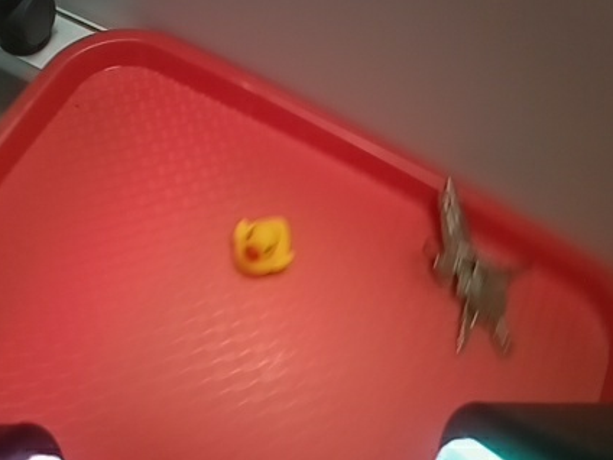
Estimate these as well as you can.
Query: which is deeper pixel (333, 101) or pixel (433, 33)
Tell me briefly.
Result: Farther: pixel (333, 101)
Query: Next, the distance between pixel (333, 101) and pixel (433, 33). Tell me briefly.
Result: 7.1 cm or so.
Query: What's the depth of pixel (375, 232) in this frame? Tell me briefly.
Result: Depth: 29.7 cm.
